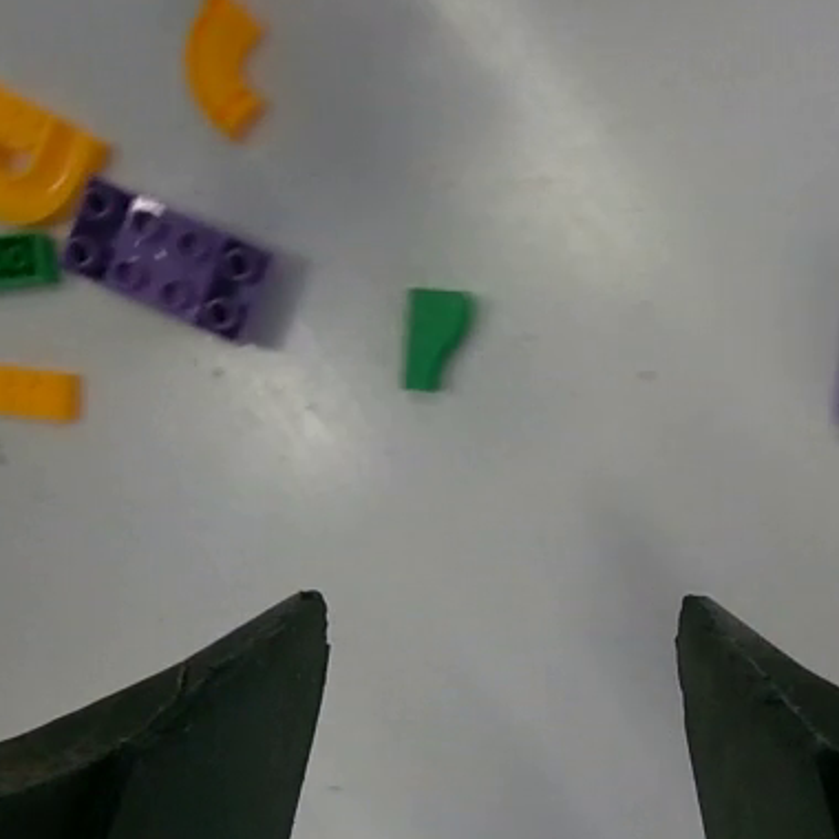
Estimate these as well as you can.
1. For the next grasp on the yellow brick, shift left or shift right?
Left.
